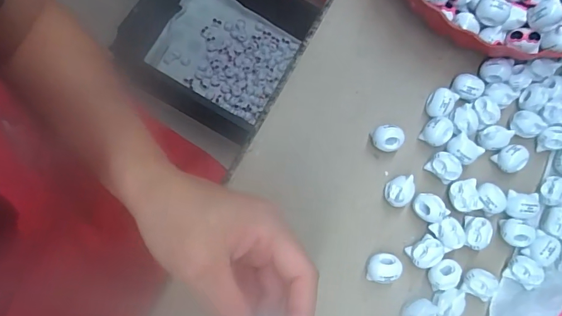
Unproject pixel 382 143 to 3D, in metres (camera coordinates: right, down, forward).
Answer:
(0.083, -0.012, 0.344)

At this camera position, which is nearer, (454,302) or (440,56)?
(454,302)

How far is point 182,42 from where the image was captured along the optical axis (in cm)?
112.3

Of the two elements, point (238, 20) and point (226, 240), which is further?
point (238, 20)

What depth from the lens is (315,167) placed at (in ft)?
1.158

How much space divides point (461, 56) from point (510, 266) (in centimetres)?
18.4

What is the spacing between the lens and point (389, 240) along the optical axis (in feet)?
1.104

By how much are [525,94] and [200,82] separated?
0.846 metres

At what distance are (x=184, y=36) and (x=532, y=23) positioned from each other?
0.934m

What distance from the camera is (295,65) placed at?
0.369 m

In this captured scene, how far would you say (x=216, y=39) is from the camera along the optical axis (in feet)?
3.709

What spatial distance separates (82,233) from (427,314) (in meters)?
0.283

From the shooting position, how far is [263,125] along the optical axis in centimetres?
35.1

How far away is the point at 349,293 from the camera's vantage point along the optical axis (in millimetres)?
326

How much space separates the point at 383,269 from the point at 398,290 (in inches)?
1.10

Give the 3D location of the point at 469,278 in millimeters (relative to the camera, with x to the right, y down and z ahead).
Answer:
(147, 94, 323)

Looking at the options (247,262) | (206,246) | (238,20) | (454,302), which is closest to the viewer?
(206,246)

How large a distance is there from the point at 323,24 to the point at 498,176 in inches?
7.99

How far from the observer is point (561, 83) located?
0.375m

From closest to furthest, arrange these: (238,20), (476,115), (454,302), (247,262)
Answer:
(247,262) < (454,302) < (476,115) < (238,20)

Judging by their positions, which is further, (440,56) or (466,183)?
(440,56)

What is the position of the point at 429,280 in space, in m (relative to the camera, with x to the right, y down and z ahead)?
(0.116, 0.095, 0.324)

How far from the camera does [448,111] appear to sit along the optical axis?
360mm
